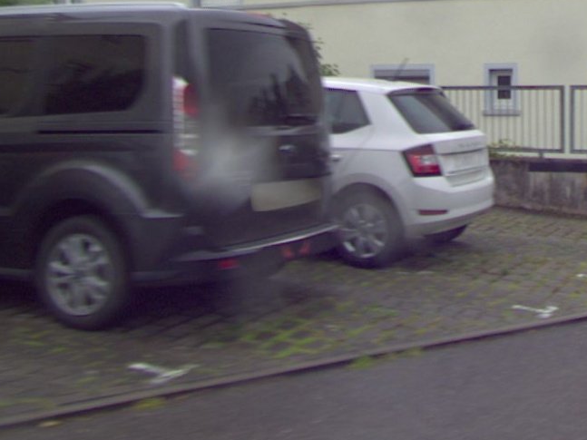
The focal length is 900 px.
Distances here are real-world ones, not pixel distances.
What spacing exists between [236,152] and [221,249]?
537 millimetres

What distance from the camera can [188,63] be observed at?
16.9 feet

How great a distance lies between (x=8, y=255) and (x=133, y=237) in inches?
37.9

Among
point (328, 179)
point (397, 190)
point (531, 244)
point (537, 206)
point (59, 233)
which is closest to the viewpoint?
point (59, 233)

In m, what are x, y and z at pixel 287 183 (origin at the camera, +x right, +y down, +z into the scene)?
(-0.02, -0.22, 5.65)

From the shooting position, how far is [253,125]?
5.35 metres

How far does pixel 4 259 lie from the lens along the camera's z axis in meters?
5.79

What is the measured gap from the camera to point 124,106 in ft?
17.0

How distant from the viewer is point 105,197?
521cm

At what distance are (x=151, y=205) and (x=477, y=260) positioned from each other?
320 centimetres

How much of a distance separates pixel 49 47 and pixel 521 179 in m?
6.74

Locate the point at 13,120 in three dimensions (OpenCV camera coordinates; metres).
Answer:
(-1.57, -0.57, 5.56)

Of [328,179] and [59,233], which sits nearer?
[59,233]

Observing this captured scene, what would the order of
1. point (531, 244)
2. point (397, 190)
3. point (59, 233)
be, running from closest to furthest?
1. point (59, 233)
2. point (397, 190)
3. point (531, 244)

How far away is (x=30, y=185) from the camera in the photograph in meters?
5.50

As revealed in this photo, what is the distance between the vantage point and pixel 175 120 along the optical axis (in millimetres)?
5042

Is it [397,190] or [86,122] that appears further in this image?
[397,190]

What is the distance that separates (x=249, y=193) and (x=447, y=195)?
2.13 m

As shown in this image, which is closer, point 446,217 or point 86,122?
point 86,122

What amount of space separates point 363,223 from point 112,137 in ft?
8.50

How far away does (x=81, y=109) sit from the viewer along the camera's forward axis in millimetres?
5431

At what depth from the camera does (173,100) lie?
16.6 ft

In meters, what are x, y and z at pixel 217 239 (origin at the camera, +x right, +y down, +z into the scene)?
(-0.40, 0.10, 5.20)
